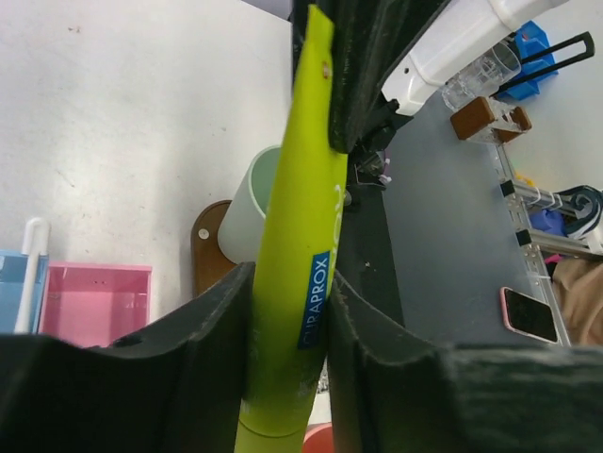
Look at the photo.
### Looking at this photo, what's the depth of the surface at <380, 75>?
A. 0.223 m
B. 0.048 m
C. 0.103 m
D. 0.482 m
C

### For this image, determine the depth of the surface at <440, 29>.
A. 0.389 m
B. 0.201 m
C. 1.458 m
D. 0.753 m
A

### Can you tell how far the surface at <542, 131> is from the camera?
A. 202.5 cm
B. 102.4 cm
A

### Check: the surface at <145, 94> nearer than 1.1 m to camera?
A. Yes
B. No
A

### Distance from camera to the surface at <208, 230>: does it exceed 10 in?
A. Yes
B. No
A

